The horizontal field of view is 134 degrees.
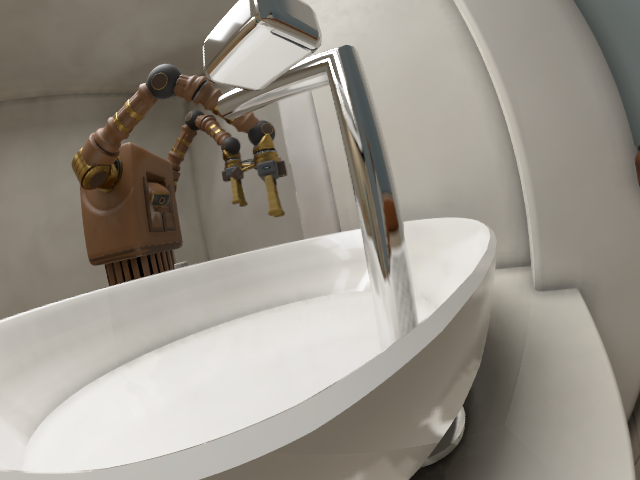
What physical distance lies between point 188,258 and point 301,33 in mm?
2634

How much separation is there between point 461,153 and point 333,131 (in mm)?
313

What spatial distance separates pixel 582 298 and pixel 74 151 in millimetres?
2915

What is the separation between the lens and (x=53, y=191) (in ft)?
4.747

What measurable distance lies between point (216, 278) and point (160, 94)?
1.525ft

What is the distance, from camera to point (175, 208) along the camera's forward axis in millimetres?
944

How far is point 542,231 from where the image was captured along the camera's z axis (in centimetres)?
27.9

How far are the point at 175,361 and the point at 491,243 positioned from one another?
14.47 inches

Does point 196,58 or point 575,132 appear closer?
point 575,132

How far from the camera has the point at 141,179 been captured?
70.7 centimetres

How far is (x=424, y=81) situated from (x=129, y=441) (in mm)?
691

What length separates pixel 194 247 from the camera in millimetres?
2451

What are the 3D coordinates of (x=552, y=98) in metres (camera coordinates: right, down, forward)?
(0.305, -0.186, 0.231)

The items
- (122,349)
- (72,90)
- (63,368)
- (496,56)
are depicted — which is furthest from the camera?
(72,90)

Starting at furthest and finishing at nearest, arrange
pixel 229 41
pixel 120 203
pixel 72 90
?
1. pixel 72 90
2. pixel 120 203
3. pixel 229 41

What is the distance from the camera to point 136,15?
1.097m

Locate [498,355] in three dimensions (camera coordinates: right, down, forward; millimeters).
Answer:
(165, 107, 199)

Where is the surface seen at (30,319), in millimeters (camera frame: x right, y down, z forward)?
(-362, 99, 191)

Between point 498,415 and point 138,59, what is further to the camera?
point 138,59

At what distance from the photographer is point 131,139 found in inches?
79.00

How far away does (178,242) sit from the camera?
3.033ft

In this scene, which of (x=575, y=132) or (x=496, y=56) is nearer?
(x=575, y=132)

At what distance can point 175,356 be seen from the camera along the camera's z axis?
1.042ft
